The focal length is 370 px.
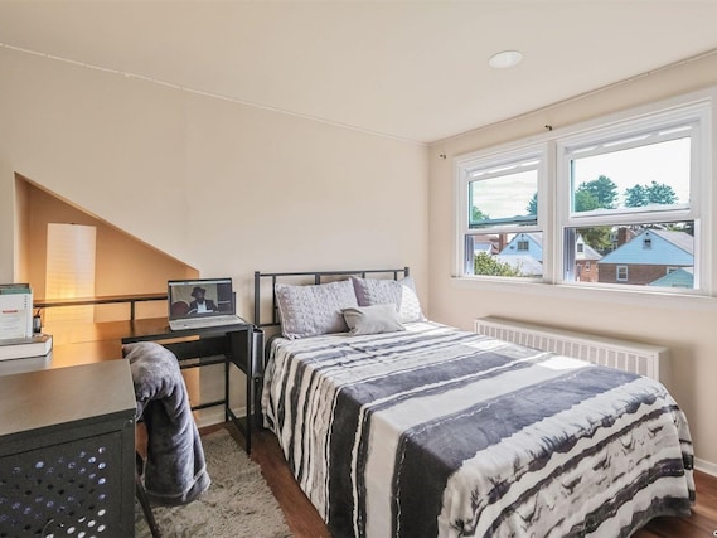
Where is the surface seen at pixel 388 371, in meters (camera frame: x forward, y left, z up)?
(1.97, -0.16, -0.54)

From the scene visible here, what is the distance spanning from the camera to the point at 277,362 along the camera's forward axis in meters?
2.42

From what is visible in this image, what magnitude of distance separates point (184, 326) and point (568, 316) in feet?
8.64

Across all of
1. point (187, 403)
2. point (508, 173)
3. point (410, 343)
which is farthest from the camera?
point (508, 173)

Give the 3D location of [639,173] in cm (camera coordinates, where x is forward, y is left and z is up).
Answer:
(246, -184, 63)

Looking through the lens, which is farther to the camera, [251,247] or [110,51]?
[251,247]

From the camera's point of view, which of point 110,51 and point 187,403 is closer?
point 187,403

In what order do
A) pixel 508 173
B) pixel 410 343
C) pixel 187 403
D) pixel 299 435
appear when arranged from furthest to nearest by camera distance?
pixel 508 173 → pixel 410 343 → pixel 299 435 → pixel 187 403

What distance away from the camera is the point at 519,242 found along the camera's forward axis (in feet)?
10.5

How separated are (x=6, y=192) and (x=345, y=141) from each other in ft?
7.51

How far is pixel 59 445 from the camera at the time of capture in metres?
0.83

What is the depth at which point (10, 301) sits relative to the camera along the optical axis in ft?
4.98

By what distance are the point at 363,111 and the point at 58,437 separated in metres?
2.71

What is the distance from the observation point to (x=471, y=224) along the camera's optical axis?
11.7 feet

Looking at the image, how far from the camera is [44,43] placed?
1.97 meters

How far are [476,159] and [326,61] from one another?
5.88 ft

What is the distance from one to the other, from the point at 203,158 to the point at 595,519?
2851 mm

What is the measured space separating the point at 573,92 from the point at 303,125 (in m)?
1.98

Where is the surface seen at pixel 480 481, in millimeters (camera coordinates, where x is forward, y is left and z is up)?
(1116, -364, -633)

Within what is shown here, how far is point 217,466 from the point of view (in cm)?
217

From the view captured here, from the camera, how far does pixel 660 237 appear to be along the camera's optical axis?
7.79 feet

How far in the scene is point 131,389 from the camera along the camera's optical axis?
3.32ft
